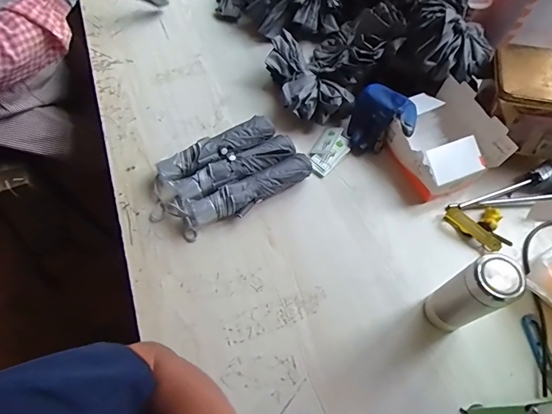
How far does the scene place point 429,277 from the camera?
66.0 cm

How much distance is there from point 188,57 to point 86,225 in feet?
3.918

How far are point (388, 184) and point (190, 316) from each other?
444 millimetres

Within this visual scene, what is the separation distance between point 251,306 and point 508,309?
42.1 centimetres

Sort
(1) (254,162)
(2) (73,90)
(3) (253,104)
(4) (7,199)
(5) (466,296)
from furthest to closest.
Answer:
(4) (7,199) → (2) (73,90) → (3) (253,104) → (1) (254,162) → (5) (466,296)

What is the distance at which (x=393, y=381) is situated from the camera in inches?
22.98

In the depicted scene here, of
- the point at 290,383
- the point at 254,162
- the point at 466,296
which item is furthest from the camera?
the point at 254,162

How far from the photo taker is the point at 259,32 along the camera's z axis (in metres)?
0.930

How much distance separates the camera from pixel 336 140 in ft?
2.579

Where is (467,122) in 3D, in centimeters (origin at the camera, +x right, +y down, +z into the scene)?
(37.5, -16.6, 75.4)

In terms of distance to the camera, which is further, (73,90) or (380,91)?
(73,90)

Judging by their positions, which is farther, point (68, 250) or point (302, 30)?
point (68, 250)

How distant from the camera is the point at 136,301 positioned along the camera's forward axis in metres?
0.647

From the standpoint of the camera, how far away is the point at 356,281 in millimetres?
656

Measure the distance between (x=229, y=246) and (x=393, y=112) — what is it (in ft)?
1.304

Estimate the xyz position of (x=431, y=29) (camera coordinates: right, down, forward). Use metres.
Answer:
(0.296, -0.338, 0.733)

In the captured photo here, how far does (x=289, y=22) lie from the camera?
36.25 inches

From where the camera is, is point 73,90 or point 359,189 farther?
point 73,90

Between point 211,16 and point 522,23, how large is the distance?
2.318 feet

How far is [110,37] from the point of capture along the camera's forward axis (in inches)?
38.62

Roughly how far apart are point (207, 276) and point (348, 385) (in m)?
0.285

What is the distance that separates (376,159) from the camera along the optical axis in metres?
0.784

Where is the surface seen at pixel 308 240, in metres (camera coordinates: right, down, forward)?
(0.059, 0.060, 0.693)
